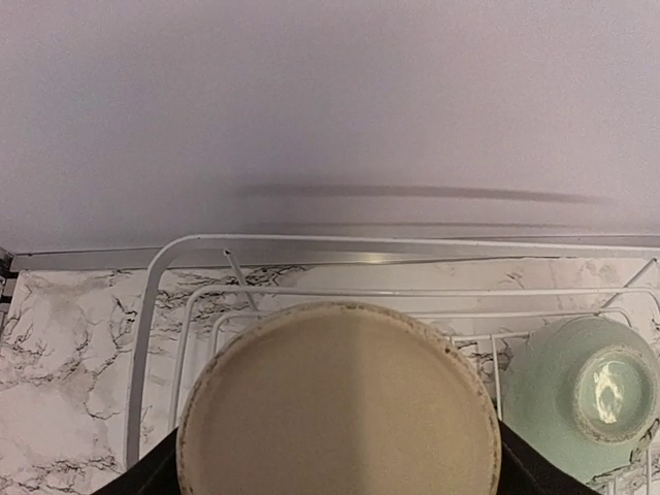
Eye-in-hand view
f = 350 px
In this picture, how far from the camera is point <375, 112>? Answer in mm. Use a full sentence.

Point <375, 112> has a depth from the camera of 168mm.

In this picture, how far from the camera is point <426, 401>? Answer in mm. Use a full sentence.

Point <426, 401> has a depth from the camera of 72mm.

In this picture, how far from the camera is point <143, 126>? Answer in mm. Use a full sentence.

Point <143, 126> has a depth from the camera of 165mm.

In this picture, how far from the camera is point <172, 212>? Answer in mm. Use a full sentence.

Point <172, 212> has a depth from the camera of 236mm.

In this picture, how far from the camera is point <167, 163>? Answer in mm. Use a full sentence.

Point <167, 163> has a depth from the camera of 192mm.

